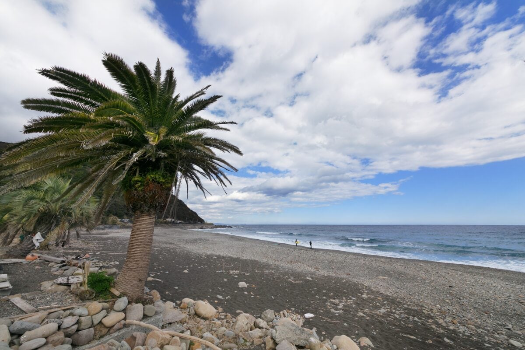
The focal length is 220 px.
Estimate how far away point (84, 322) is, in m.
4.44
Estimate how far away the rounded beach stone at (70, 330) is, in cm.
419.5
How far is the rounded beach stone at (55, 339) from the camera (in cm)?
388.3
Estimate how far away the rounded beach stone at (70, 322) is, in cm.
423.8
